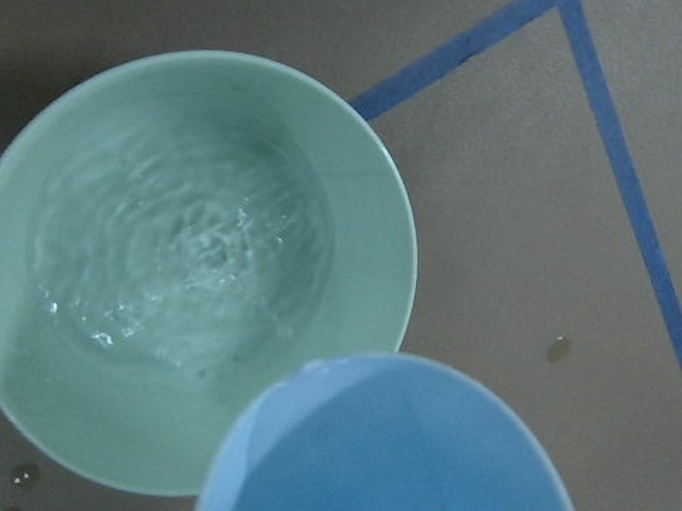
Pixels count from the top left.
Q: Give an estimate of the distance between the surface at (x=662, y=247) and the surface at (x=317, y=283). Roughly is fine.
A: 17 centimetres
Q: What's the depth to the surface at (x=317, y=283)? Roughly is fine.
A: 22 centimetres
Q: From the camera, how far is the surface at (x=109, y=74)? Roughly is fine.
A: 15 centimetres
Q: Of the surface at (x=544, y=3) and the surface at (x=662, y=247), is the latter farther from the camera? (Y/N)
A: Y
